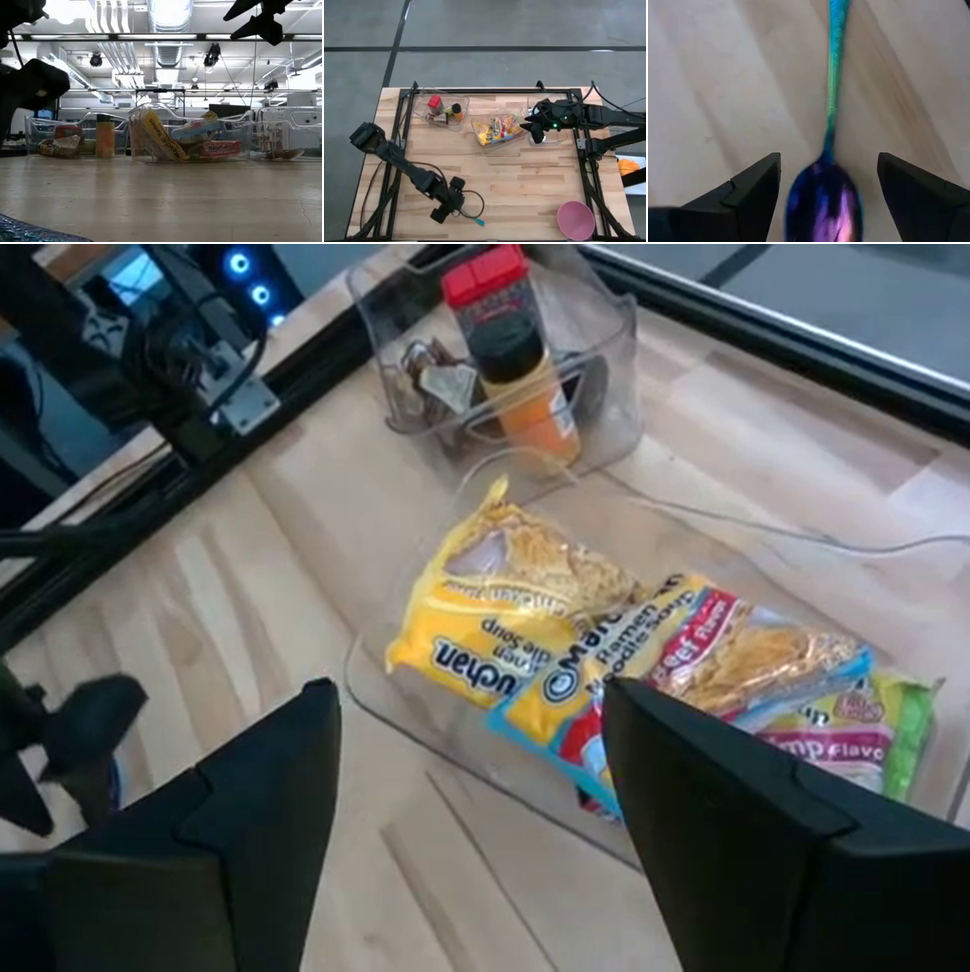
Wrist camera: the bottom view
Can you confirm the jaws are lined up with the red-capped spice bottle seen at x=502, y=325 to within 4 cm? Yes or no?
no
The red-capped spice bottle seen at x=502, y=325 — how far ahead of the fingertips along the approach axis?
around 35.8 cm
